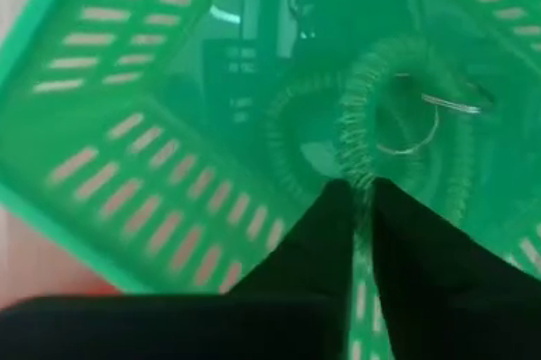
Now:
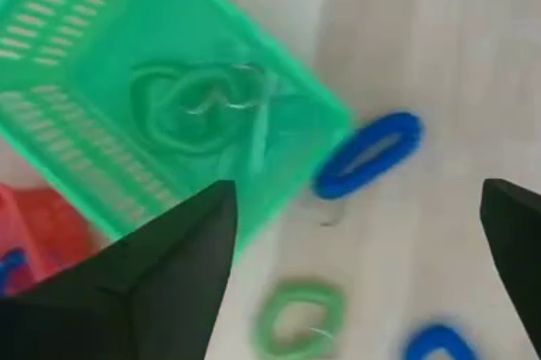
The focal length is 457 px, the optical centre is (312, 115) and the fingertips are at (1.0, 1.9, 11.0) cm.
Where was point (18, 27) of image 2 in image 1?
[86, 32]
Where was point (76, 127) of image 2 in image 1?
[185, 186]
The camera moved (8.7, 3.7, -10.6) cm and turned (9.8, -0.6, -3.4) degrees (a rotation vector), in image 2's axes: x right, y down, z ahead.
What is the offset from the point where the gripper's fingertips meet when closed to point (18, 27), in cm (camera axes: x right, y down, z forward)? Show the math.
Same point in image 1: (86, 32)
Lens distortion: small
With the camera's turn undone = (86, 32) rotated by (-9.8, 0.6, 3.4) degrees = (99, 98)
Shift in x = 99 - 18 = 81 px
Pixels from centre = 99 - 312 = -213 px
Depth = (focal length * move right - pixels from centre * move ahead) / shift = (457 * 8.7 - (-213) * (-10.6)) / 81 = (3975.9 - 2257.8) / 81 = 1718.1 / 81 = 21.2 cm
Right of the camera ~ -13.8 cm
Down from the camera ~ -4.1 cm
Offset = (right, down, depth) - fingertips = (-13.8, -4.1, 21.2) - (1.0, 1.9, 11.0) = (-14.8, -6.0, 10.2) cm
Between the fingers? no
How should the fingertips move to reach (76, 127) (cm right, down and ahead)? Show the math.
Same point in image 1: (185, 186)
Lens distortion: small
With the camera's turn undone = (185, 186) rotated by (-9.8, 0.6, 3.4) degrees = (179, 261)
Shift in y = 261 - 127 = 134 px
Pixels from centre = 261 - 115 = 146 px
Depth = (focal length * move down - pixels from centre * move ahead) / shift = (457 * 3.7 - 146 * (-10.6)) / 134 = (1690.9 - (-1547.6)) / 134 = 3238.5 / 134 = 24.2 cm
Right of the camera = (x - centre x) * depth / focal length = (76 - 312) * 24.2 / 457 = -12.5 cm
Down from the camera = (y - centre y) * depth / focal length = (127 - 115) * 24.2 / 457 = 0.6 cm
Offset = (right, down, depth) - fingertips = (-12.5, 0.6, 24.2) - (1.0, 1.9, 11.0) = (-13.5, -1.3, 13.2) cm
Between the fingers? no
